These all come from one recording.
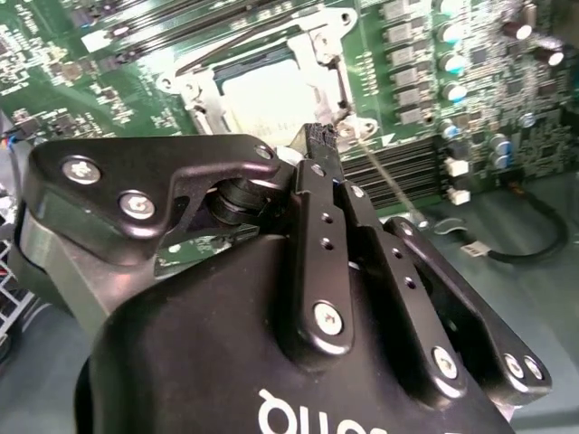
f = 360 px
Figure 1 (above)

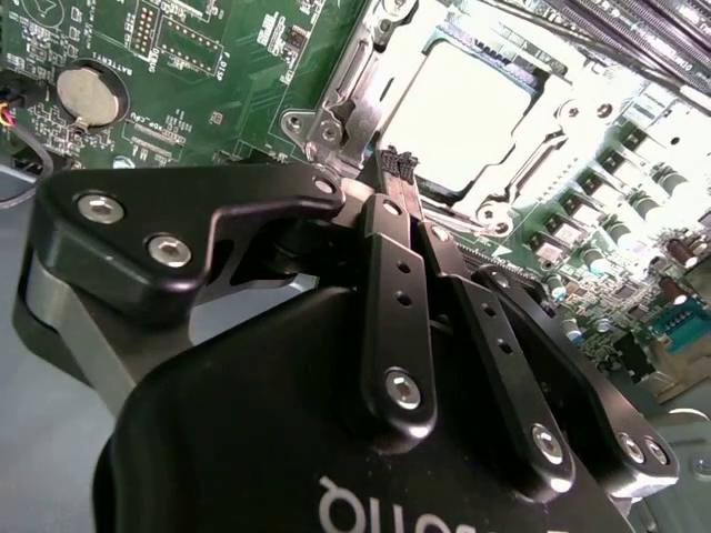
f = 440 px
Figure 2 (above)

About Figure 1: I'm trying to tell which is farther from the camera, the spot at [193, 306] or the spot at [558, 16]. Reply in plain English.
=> The spot at [558, 16], it's more distant.
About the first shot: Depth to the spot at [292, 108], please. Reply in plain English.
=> About 7.2 inches.
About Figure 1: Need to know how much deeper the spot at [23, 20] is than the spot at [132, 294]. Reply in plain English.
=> Close to 3.9 inches.
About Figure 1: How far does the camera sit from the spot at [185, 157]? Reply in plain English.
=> The depth is 3.7 inches.
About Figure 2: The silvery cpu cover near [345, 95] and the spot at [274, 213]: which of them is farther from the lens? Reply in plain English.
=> That's the silvery cpu cover near [345, 95].
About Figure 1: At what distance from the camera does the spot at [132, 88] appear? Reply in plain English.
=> Depth: 7.3 inches.
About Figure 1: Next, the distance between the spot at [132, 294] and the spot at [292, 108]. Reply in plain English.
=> Somewhere around 5.4 inches.
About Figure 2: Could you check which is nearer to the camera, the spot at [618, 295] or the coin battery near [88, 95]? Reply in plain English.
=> Should be the coin battery near [88, 95].
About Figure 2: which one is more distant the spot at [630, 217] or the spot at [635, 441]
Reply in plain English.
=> the spot at [630, 217]
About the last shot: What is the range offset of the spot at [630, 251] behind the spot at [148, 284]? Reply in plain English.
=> Around 4.8 inches, I think.
